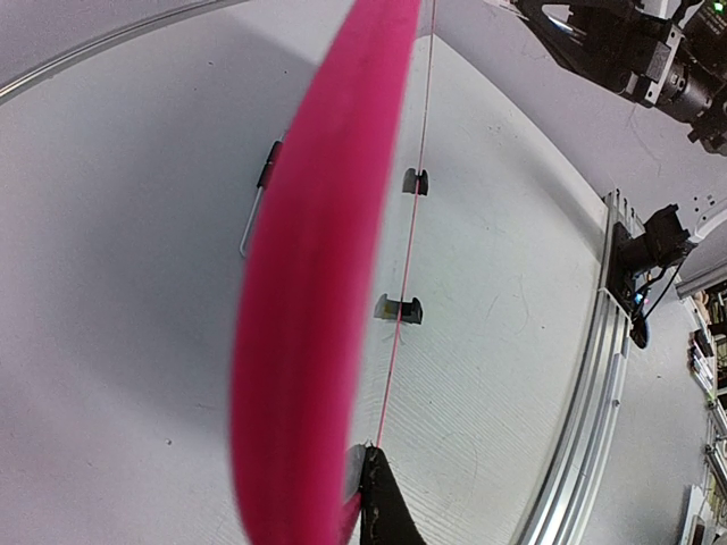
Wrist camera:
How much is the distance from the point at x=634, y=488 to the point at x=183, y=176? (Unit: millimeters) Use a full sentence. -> The point at x=183, y=176 lies at a distance from the point at x=634, y=488 of about 705 millimetres.
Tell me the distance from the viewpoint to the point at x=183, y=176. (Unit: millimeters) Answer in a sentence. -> The distance from the camera to the point at x=183, y=176 comes out to 324 millimetres.
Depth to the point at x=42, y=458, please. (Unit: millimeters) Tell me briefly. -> The depth of the point at x=42, y=458 is 185 millimetres.
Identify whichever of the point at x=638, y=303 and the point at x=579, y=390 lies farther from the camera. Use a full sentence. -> Of the point at x=638, y=303 and the point at x=579, y=390, the more distant from the viewpoint is the point at x=638, y=303.
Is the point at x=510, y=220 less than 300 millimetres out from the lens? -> No.
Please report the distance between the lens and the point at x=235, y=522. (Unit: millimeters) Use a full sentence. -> The distance between the lens and the point at x=235, y=522 is 226 millimetres.
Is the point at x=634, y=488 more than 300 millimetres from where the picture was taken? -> Yes.
